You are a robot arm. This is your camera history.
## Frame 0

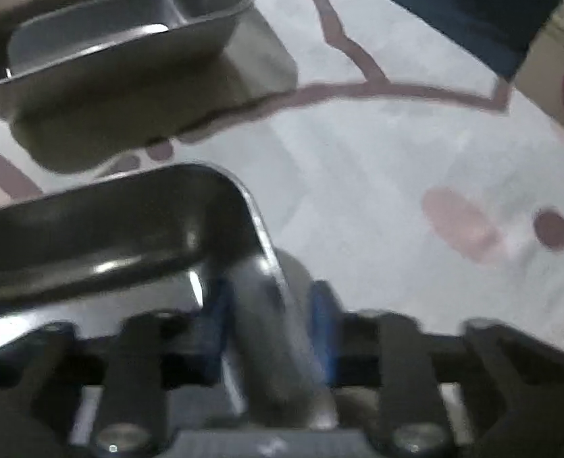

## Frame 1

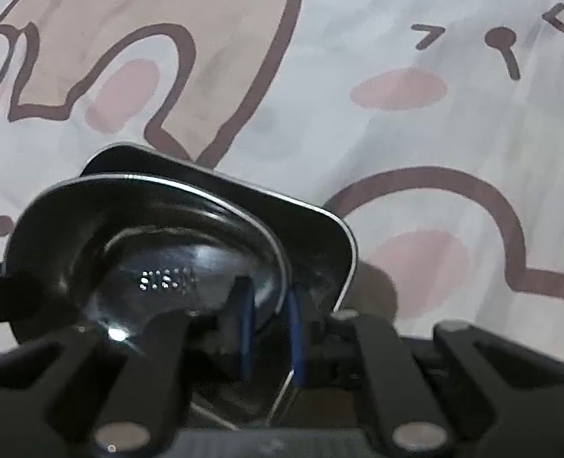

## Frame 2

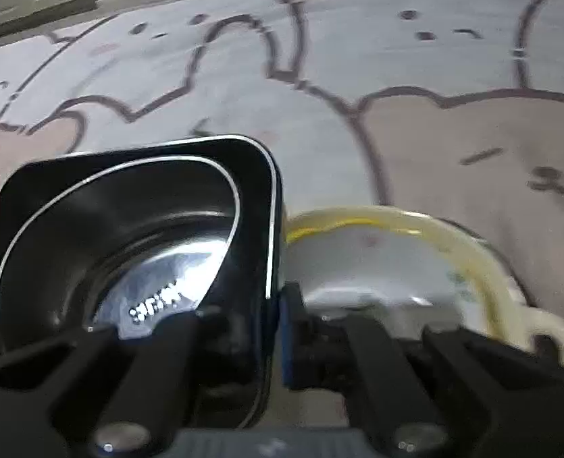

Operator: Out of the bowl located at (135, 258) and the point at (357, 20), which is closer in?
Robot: The bowl located at (135, 258), it seems.
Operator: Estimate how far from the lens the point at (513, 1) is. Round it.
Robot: It's 47 centimetres away.
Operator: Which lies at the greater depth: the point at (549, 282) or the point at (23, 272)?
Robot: The point at (549, 282) is further.
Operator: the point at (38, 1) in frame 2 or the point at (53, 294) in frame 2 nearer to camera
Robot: Pretty sure it's the point at (53, 294) in frame 2.
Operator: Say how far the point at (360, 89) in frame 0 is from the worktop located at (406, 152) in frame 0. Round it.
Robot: 4 centimetres
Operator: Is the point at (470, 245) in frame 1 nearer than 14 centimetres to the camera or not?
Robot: nope
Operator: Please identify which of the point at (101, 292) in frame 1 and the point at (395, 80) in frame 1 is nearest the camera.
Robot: The point at (101, 292) in frame 1 is closer.
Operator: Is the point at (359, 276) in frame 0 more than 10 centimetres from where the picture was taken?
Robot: yep
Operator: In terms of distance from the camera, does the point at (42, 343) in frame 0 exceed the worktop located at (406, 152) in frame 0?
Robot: nope
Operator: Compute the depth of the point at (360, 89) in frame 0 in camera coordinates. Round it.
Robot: 25 centimetres or so.
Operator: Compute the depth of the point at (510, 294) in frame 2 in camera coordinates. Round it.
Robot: 24 centimetres from the camera.
